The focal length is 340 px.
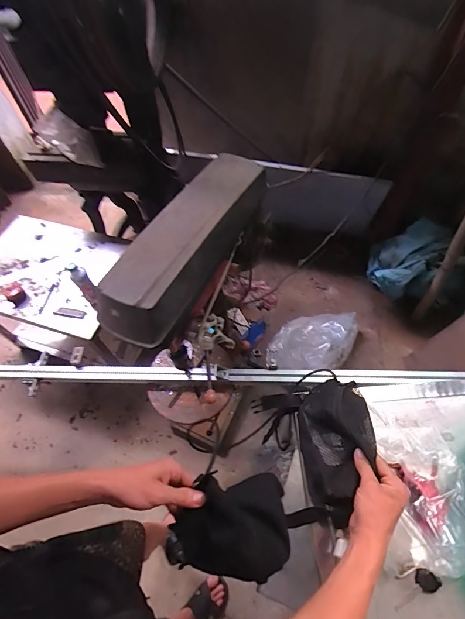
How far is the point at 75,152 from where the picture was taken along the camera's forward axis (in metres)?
1.115

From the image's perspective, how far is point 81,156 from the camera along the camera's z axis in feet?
3.689

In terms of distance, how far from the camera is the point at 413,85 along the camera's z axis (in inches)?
48.99

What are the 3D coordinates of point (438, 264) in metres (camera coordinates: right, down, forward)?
(0.871, -0.192, 1.434)

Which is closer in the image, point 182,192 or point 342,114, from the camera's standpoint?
point 182,192

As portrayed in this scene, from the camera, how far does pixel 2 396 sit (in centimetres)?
152.5

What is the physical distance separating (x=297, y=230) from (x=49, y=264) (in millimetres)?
1152

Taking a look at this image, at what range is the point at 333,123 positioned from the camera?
1356mm

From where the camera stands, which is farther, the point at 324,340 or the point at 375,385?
the point at 324,340

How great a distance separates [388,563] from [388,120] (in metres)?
1.514

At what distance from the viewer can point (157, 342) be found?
0.626m

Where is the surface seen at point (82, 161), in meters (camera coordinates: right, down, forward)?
(-0.498, -0.494, 1.128)

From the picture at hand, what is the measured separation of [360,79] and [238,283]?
0.961m

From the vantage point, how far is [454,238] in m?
1.270

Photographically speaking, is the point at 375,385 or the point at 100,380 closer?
the point at 375,385

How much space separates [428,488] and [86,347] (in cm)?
128.8

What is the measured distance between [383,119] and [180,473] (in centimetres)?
152.7

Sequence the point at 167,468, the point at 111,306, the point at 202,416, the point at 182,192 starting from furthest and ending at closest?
1. the point at 202,416
2. the point at 182,192
3. the point at 111,306
4. the point at 167,468

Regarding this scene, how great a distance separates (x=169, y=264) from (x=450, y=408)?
61.7 cm

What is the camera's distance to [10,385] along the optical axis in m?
1.544

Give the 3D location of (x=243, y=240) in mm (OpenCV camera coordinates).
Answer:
(28, -177, 863)

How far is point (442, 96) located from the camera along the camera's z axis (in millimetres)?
1109

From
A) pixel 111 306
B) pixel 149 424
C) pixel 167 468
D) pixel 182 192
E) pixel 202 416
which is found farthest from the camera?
pixel 149 424
